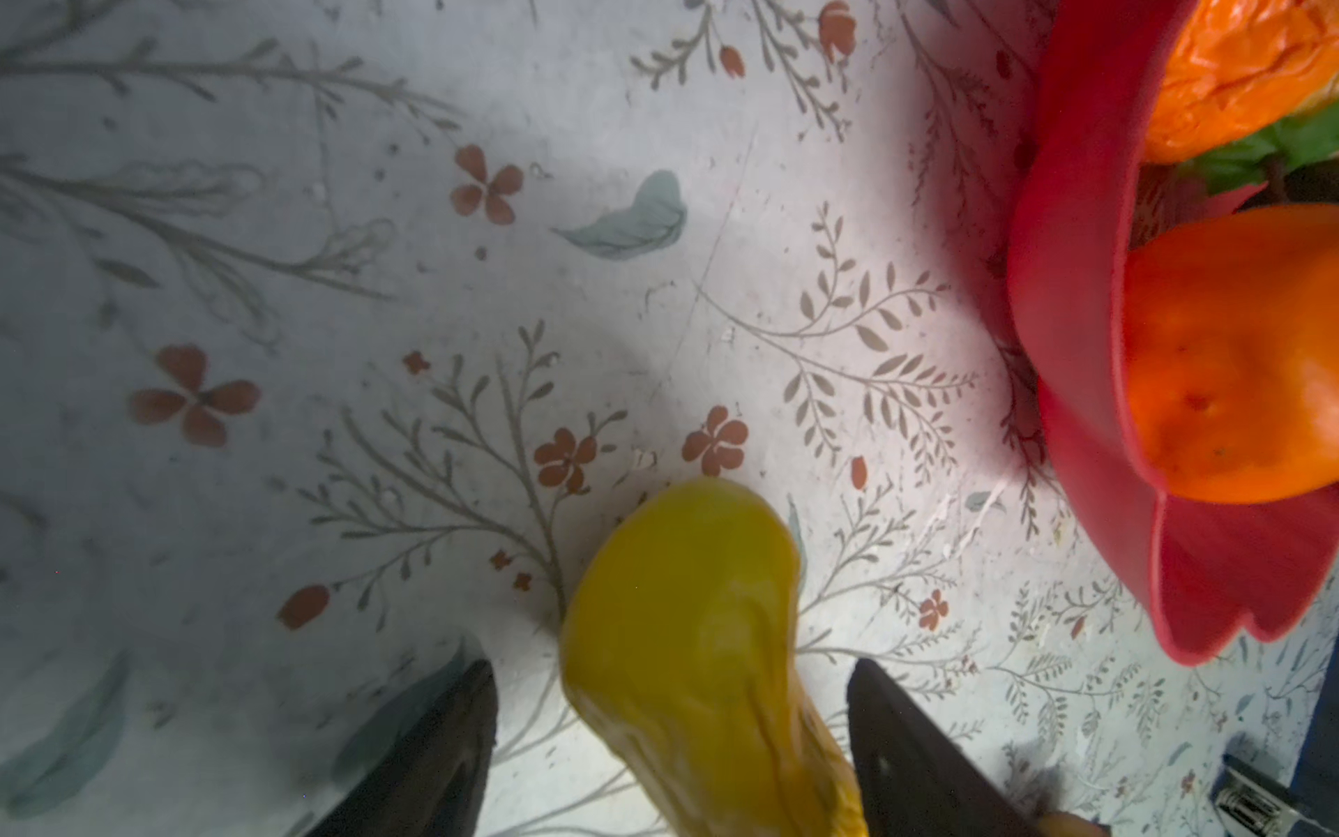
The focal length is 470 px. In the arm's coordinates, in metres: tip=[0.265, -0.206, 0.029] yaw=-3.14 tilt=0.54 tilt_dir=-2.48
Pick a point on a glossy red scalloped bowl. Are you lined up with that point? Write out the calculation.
Glossy red scalloped bowl: pixel (1220, 570)
Going straight down, the gripper lands at: (632, 638)
Offset right in the picture ~ 0.202 m
Offset up in the picture ~ -0.008 m (measured parallel to the ground, though from here the point appears above the landing spot)
Picture right, in the arm's axes = (cos(yaw), sin(yaw)) = (cos(-3.14), sin(-3.14)) = (-1.000, -0.002)
Picture up, in the arm's axes = (-sin(yaw), cos(yaw)) = (0.002, -1.000)
Move = offset right * picture right + offset up * picture up = 0.202 * (-1.000, -0.002) + (-0.008) * (0.002, -1.000) = (-0.202, 0.008) m
Target = tip + move = (0.265, -0.206) + (-0.202, 0.008) = (0.063, -0.198) m
Distance to move = sqrt((-0.202)**2 + 0.008**2) = 0.202 m
Lined up (within 0.02 m)? 0.202 >= 0.02, so no
